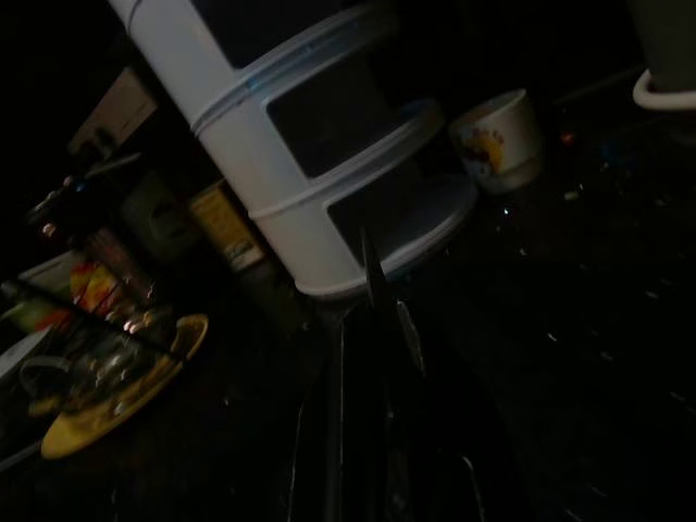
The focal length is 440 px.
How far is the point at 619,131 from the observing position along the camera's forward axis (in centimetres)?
46.1

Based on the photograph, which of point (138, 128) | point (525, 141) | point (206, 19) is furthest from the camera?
point (138, 128)

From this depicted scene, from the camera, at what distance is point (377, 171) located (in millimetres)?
419

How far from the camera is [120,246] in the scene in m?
0.679

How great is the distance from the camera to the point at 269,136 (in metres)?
0.404

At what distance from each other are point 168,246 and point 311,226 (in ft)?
1.265

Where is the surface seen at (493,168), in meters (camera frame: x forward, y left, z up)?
(0.469, -0.154, 0.090)

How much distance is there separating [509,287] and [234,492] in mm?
230

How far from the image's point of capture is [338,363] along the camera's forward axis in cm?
7.6

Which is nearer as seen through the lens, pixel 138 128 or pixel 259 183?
pixel 259 183

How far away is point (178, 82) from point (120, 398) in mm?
331

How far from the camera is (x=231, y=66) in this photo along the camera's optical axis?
0.382 m

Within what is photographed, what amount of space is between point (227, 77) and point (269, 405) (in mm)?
277

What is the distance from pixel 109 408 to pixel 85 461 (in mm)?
58

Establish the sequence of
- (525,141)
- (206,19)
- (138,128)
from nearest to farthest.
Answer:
(206,19), (525,141), (138,128)

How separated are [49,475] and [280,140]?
38.9 centimetres

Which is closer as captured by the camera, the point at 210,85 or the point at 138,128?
the point at 210,85

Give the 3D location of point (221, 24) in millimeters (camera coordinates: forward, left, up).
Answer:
(381, 108, 196)

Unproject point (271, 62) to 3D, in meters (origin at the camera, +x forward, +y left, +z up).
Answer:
(0.378, 0.065, 0.162)

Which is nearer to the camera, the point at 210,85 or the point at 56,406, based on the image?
the point at 210,85

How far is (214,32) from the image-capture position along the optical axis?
0.376 meters

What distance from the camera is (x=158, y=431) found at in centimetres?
39.6

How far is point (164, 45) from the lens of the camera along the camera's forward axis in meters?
0.400
